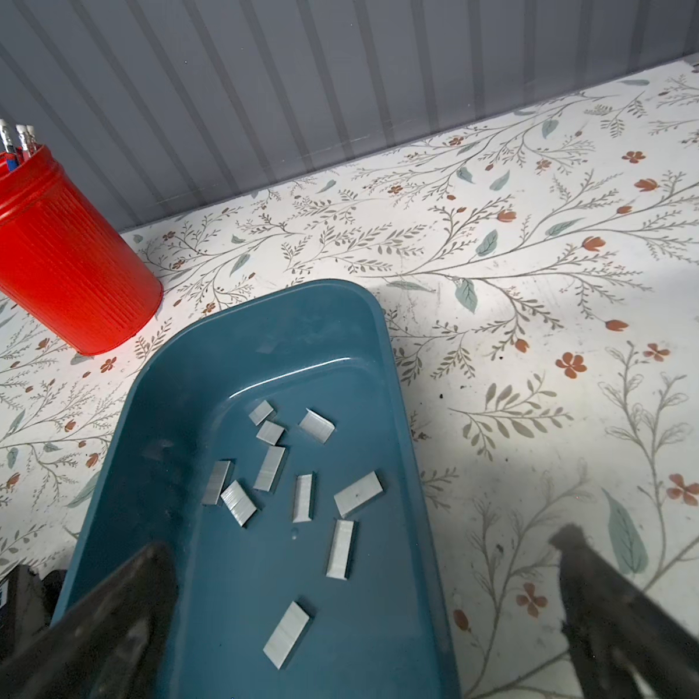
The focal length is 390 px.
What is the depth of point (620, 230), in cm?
29.1
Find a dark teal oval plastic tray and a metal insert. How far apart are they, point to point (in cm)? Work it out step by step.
Dark teal oval plastic tray: at (297, 350), depth ≈ 28.4 cm
Metal insert: at (367, 489), depth ≈ 22.1 cm
Difference across the image ≈ 8.8 cm
Depth difference = 28.4 − 22.1 = 6.3 cm
Total distance = √(difference across the image² + depth difference²) = √(8.8² + 6.3²) = 10.8 cm
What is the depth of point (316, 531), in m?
0.22
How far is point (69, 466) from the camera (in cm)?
31.3
